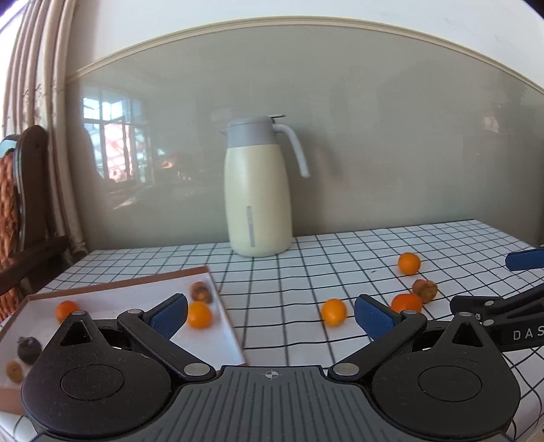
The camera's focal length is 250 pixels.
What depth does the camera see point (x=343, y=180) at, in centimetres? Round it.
around 61 centimetres
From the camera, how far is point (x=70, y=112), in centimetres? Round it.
around 53 centimetres
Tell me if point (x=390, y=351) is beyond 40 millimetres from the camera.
yes
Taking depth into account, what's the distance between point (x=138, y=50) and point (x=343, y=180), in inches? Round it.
around 26 inches
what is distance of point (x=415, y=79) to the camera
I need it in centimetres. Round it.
around 52 centimetres
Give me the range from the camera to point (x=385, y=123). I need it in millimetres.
around 565 millimetres
